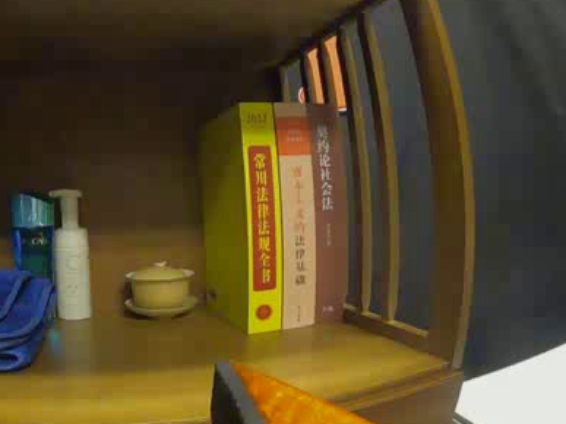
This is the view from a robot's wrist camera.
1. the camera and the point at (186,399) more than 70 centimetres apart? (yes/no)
no
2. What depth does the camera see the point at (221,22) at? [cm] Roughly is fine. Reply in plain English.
Its depth is about 48 centimetres.
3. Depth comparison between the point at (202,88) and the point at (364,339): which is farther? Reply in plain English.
The point at (202,88).
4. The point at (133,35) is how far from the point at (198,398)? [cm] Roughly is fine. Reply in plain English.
They're about 43 centimetres apart.
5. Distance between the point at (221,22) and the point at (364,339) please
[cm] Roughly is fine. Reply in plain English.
40 centimetres
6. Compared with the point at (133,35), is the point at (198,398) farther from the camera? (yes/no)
no
